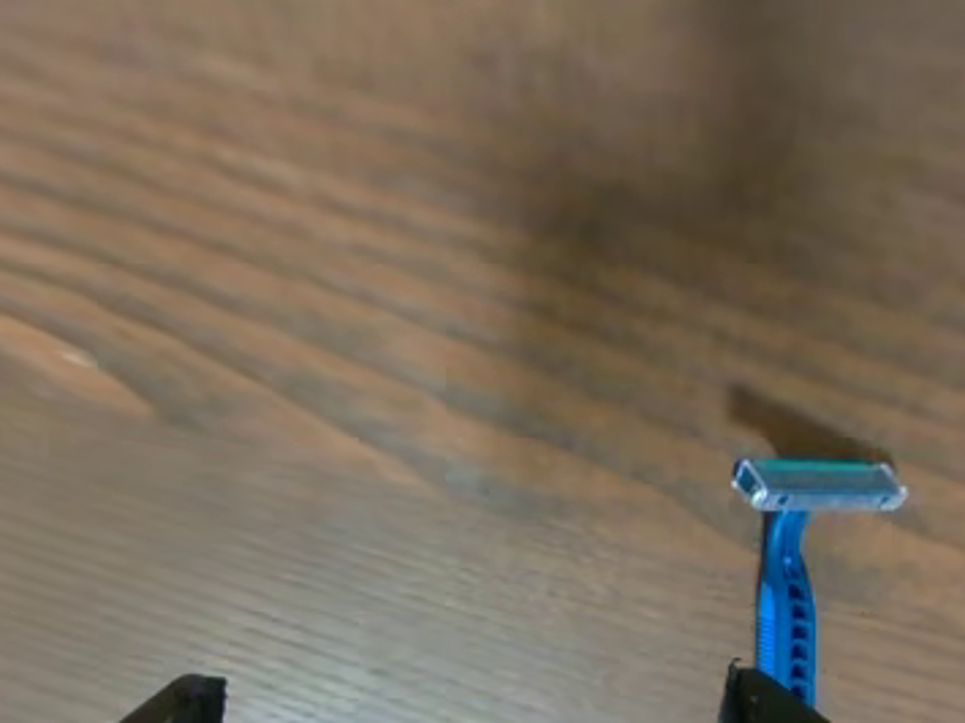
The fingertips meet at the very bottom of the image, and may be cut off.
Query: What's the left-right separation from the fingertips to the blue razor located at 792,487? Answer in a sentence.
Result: The left/right gap between the gripper fingers and the blue razor located at 792,487 measures 0.075 m to the right.
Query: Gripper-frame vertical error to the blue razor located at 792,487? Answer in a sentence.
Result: The up/down offset of the blue razor located at 792,487 from the tool axis, in the gripper frame, is 0.028 m down.
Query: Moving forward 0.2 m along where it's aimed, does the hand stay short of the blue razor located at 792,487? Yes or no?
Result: no
